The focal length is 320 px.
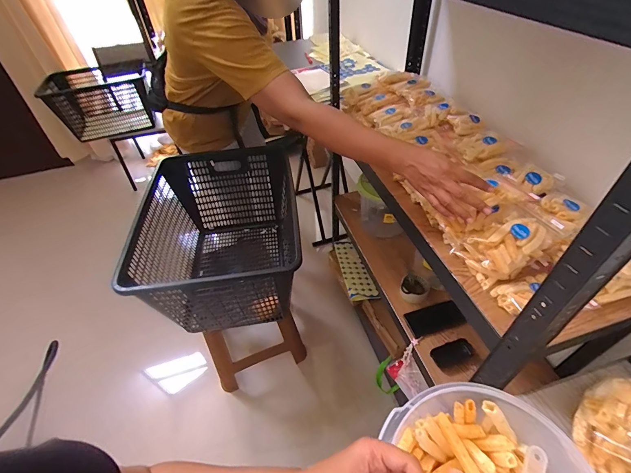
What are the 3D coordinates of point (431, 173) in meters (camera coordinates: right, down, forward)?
(0.206, -0.112, 0.565)

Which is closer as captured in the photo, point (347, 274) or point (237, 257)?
point (237, 257)

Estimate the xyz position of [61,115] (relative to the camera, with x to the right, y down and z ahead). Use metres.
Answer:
(-1.549, -0.739, 1.949)

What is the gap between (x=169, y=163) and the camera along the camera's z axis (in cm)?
110.1

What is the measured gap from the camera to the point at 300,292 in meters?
2.19

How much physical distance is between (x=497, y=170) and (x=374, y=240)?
579 mm

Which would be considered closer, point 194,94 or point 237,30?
point 237,30

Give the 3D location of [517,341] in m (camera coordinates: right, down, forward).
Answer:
(0.310, 0.161, 0.490)

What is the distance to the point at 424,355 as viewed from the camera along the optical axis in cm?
88.8

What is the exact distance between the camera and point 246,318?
3.130 feet

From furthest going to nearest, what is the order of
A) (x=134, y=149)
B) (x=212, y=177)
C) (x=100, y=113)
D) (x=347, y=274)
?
(x=134, y=149) → (x=100, y=113) → (x=347, y=274) → (x=212, y=177)

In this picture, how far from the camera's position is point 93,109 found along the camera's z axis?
188.1 cm

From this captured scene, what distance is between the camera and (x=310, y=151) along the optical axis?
8.259 feet

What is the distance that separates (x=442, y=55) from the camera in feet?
3.46

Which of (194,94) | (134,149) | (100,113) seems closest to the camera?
(194,94)

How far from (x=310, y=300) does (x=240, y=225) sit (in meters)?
1.01

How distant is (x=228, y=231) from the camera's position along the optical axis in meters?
1.32

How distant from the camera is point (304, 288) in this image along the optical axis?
7.123 feet

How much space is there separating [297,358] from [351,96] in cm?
106.0

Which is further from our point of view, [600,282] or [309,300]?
[309,300]

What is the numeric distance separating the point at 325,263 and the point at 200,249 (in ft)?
3.58

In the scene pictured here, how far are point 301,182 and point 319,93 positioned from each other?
948 millimetres

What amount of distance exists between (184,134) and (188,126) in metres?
0.04
